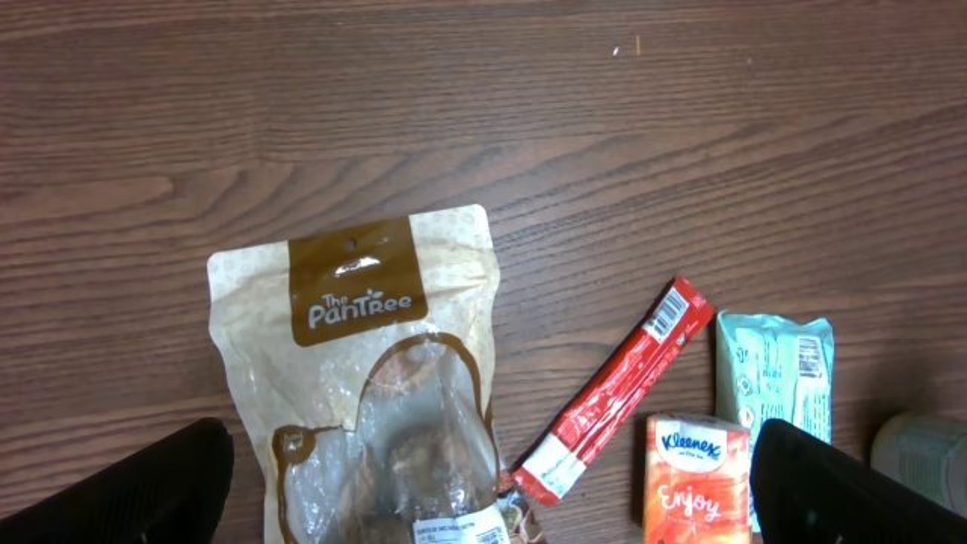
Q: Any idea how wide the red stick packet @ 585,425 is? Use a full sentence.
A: To fit around the red stick packet @ 585,425, the fingers should spread 1.2 in.
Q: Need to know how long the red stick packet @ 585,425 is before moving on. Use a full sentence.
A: At its longest, the red stick packet @ 585,425 measures roughly 6.2 in.
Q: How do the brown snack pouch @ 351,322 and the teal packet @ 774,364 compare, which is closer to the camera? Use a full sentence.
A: Between the brown snack pouch @ 351,322 and the teal packet @ 774,364, the lens is nearest to the brown snack pouch.
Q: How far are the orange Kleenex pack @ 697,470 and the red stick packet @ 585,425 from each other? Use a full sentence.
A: A straight line from the orange Kleenex pack @ 697,470 to the red stick packet @ 585,425 would be 2.5 in long.
